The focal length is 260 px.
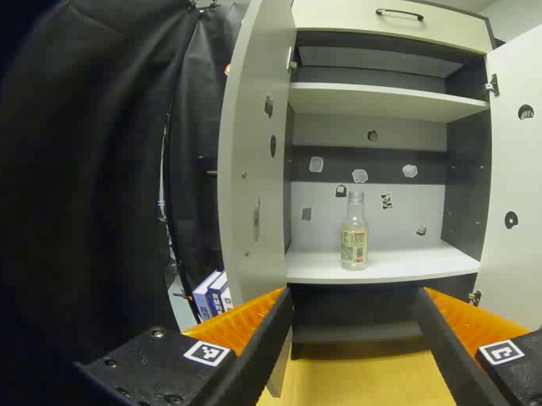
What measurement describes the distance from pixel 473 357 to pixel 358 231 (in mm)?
459

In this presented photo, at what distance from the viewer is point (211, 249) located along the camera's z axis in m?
0.903

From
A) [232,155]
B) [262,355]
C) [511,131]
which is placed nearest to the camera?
[262,355]

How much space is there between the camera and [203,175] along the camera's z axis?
857mm

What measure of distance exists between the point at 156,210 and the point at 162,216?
52 millimetres

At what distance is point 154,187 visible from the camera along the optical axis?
2.606 feet

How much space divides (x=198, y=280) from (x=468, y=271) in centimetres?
87.7

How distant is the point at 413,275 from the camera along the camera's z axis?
1.512 feet

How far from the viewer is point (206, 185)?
34.00 inches

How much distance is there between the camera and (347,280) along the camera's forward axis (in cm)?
49.4

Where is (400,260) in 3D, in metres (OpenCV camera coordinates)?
(0.313, 0.171, 0.555)

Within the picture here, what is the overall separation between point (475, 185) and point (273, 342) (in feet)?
2.009

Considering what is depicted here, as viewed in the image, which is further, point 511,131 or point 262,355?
point 511,131

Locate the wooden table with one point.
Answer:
(356, 383)

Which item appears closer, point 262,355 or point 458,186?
point 262,355

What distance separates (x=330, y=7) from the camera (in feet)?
1.283

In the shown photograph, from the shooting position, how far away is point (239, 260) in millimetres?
256

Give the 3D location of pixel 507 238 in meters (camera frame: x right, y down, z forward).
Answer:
(0.442, 0.096, 0.322)

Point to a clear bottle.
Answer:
(354, 230)
